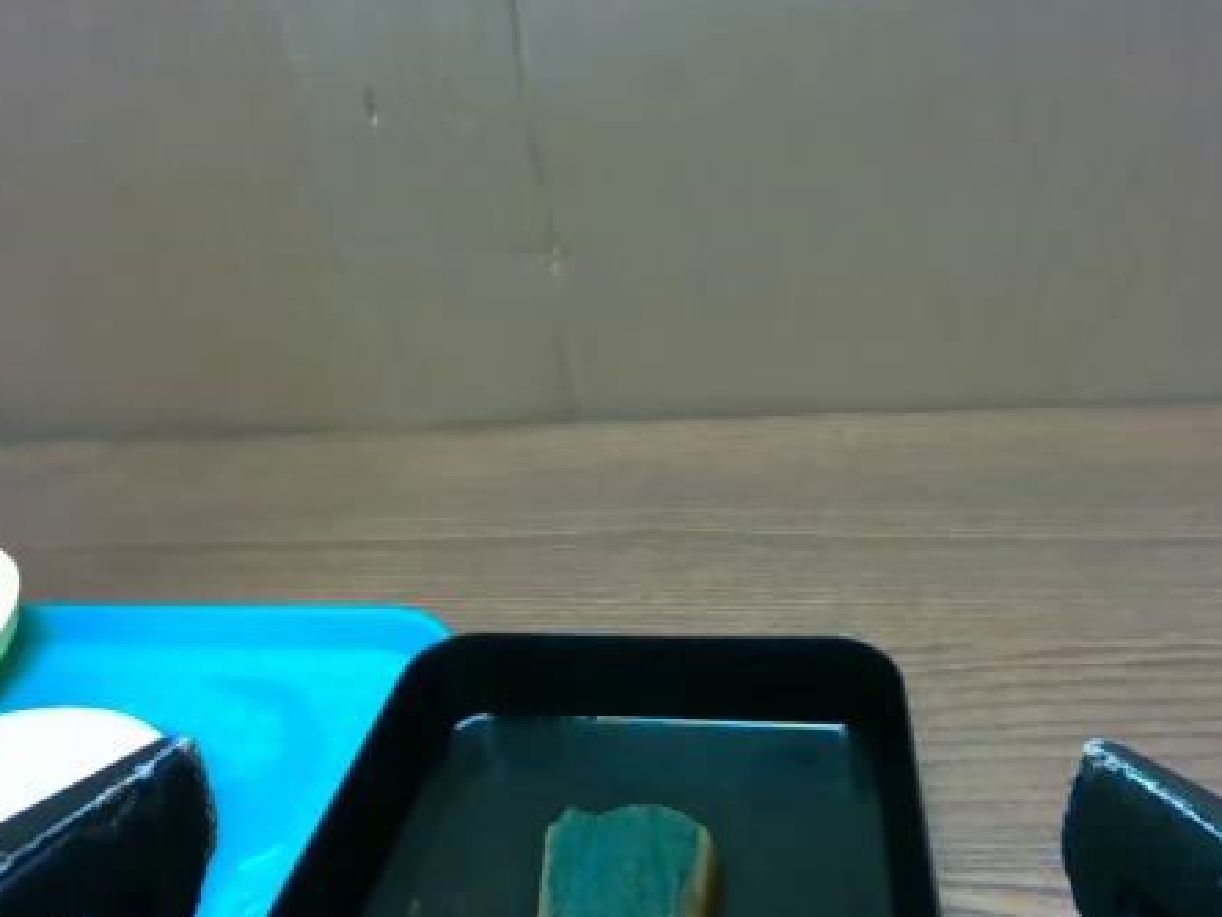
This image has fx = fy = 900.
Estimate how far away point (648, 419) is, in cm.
64.8
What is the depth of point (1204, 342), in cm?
56.9
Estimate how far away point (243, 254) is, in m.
0.63
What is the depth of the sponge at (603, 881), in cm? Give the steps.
Physical span: about 5.1 cm
Edges: (540, 881), (711, 881)
Apparent span = 711 - 540 = 171 px
Depth = focal length * physical span / apparent span = 900 * 5.1 / 171 = 26.8 cm
